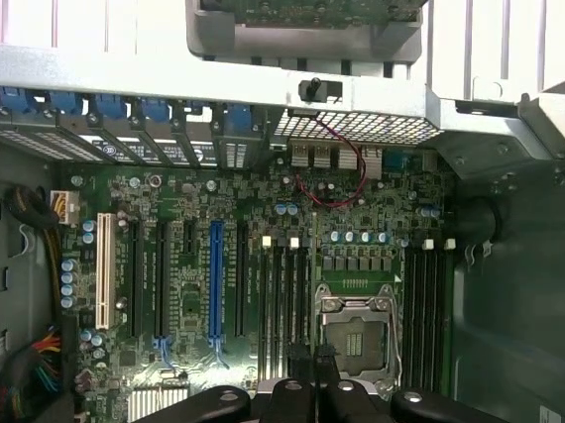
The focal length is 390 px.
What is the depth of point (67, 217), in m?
0.27
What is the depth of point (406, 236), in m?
0.34
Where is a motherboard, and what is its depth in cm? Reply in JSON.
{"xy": [201, 272], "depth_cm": 31.0}
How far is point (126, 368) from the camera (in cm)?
30.1
